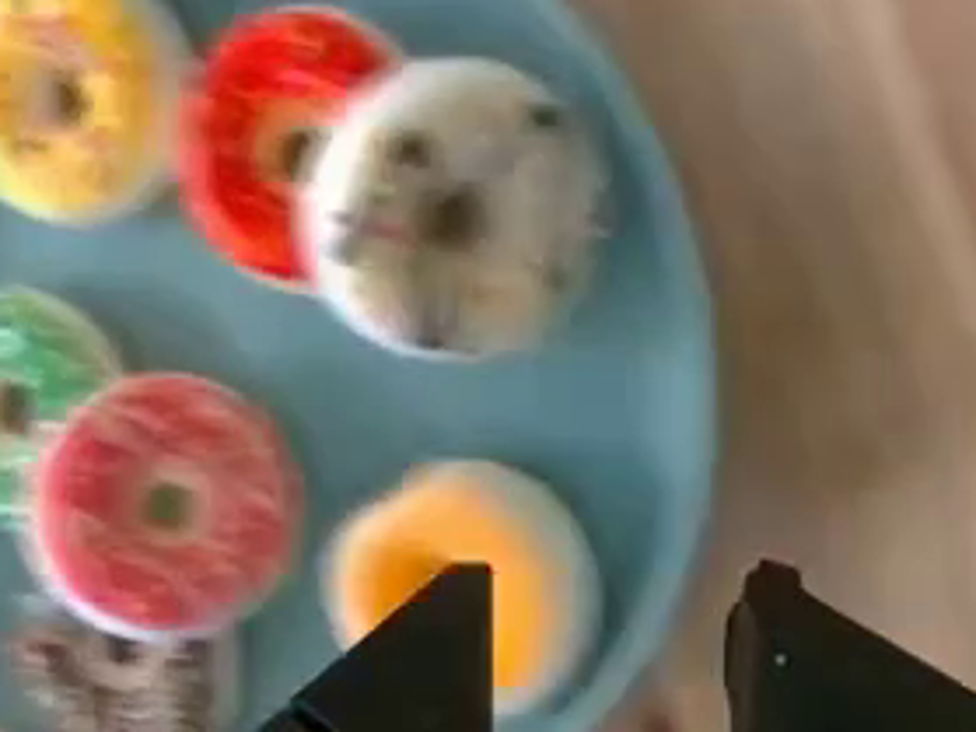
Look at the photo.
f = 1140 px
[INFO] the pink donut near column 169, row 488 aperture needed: 1.9 inches
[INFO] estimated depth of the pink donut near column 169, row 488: 8.2 inches
